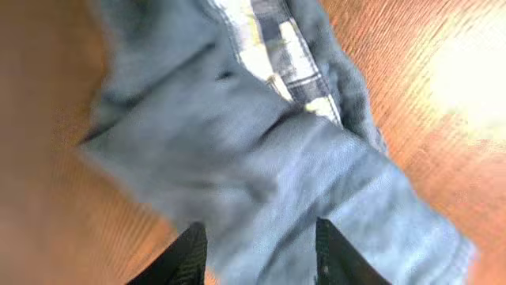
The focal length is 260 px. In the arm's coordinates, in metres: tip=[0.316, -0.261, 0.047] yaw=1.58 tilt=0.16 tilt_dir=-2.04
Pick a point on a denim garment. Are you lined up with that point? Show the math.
Denim garment: pixel (261, 142)
Spot straight below the gripper: (259, 192)
Offset right in the picture ≈ 0.000 m
Offset up in the picture ≈ 0.025 m
Picture right, in the arm's axes = (cos(yaw), sin(yaw)) = (cos(1.58), sin(1.58)) = (-0.009, 1.000)
Picture up, in the arm's axes = (-sin(yaw), cos(yaw)) = (-1.000, -0.009)
Move = offset right * picture right + offset up * picture up = 0.000 * (-0.009, 1.000) + 0.025 * (-1.000, -0.009) = (-0.025, 0.000) m
New position = tip + move = (0.316, -0.261) + (-0.025, 0.000) = (0.291, -0.261) m
Length of the move = sqrt((-0.025)^2 + 0.000^2) = 0.025 m
Lined up (within 0.02 m)? 0.025 >= 0.02, so no
